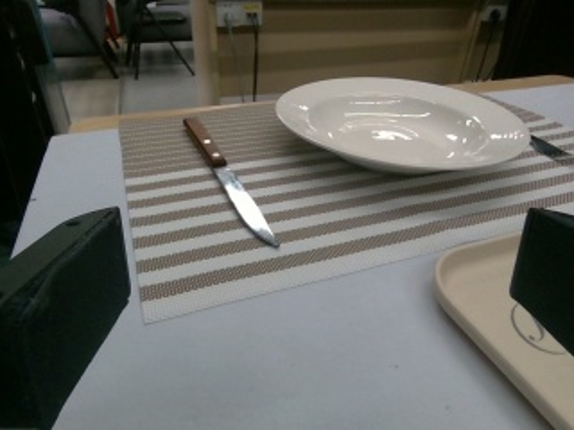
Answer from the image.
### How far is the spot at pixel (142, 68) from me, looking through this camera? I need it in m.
3.188

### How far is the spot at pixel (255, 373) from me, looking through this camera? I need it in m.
0.168

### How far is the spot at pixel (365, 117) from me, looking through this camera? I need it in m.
0.400

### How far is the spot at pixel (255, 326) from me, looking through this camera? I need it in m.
0.189

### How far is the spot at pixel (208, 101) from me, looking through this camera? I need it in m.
1.686

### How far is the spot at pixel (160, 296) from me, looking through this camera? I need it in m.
0.202

